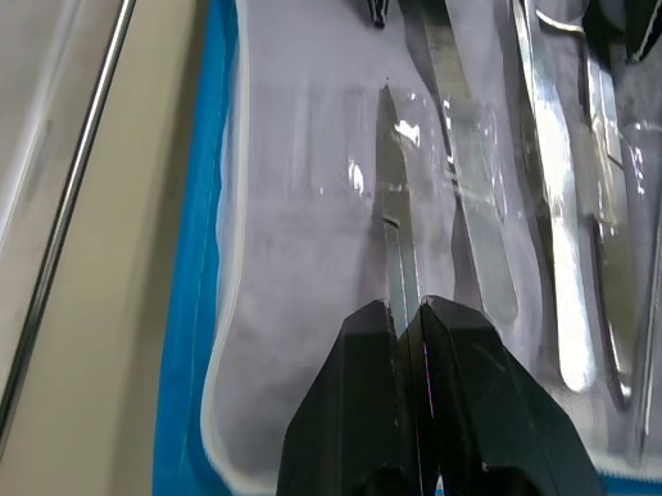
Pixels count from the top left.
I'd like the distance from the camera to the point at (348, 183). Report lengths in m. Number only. 0.134
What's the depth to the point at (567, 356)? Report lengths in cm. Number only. 12.4
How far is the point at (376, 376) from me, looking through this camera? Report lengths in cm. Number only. 7.0
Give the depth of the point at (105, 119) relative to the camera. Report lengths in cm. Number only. 14.2
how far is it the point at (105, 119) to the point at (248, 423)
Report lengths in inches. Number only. 3.6
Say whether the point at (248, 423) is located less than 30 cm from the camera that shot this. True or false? true
